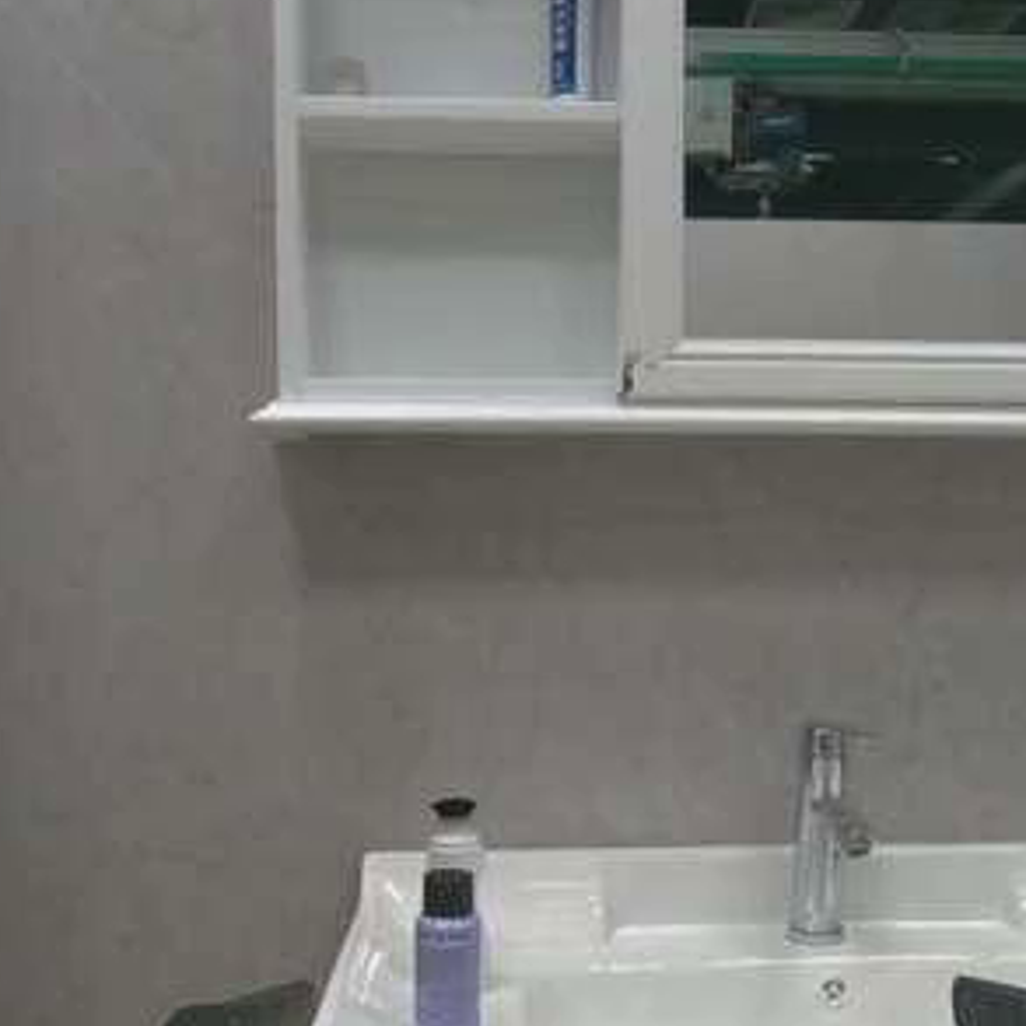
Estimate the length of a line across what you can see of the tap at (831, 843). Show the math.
Physical size ≈ 18.9 cm
Endpoints: (825, 942), (840, 725)
Size in pixels = sqrt((840 - 825)^2 + (942 - 725)^2) = 218 px
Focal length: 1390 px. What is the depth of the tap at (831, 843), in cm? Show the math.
Distance from the camera = focal length * physical size / size in pixels = 1390 * 18.9 / 218 = 120.5 cm
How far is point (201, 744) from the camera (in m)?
1.208
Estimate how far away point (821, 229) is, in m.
1.122
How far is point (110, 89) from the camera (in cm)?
115.1
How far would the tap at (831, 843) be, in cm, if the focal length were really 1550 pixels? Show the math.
Distance from the camera = focal length * physical size / size in pixels = 1550 * 18.9 / 218 = 134.4 cm
